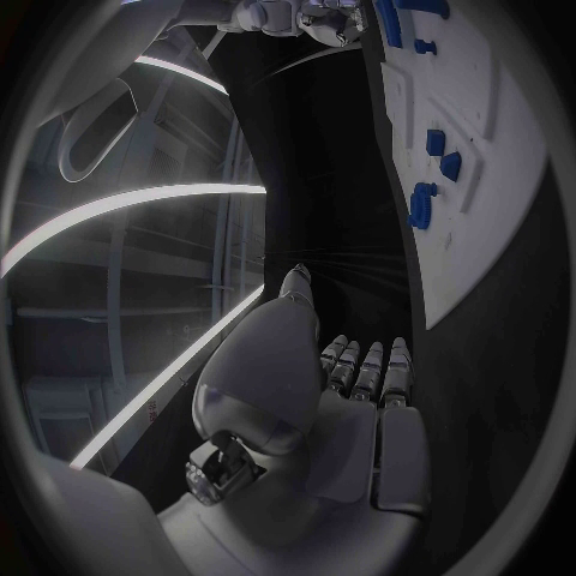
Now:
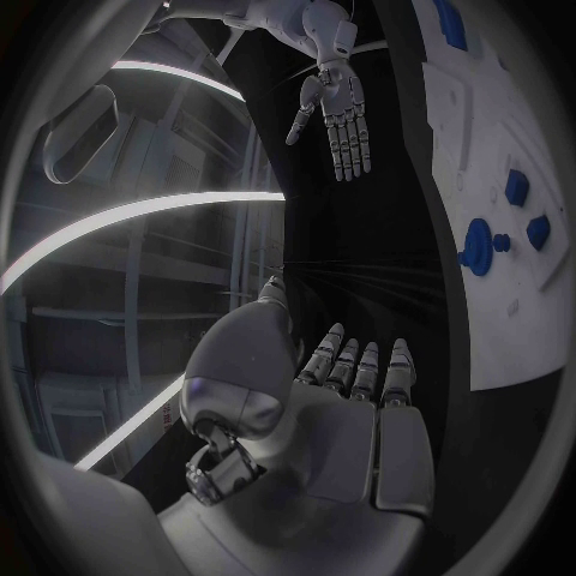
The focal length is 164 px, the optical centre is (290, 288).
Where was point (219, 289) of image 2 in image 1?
[201, 283]
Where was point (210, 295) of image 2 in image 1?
[192, 289]
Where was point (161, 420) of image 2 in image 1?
[147, 417]
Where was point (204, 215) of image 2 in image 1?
[186, 208]
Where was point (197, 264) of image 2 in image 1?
[179, 257]
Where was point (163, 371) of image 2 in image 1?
[148, 367]
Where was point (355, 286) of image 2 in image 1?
[333, 272]
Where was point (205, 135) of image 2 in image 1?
[188, 127]
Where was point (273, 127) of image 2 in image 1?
[255, 121]
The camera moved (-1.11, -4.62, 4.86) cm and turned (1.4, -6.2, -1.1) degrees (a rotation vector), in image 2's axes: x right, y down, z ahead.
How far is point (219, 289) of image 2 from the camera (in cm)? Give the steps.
Match in image 1: (201, 283)
Lens distortion: too large to triangulate
Depth by eye ≈ 223.9 cm
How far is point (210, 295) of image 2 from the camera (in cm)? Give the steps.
Match in image 1: (192, 289)
Lens distortion: too large to triangulate
Depth by eye ≈ 215.9 cm
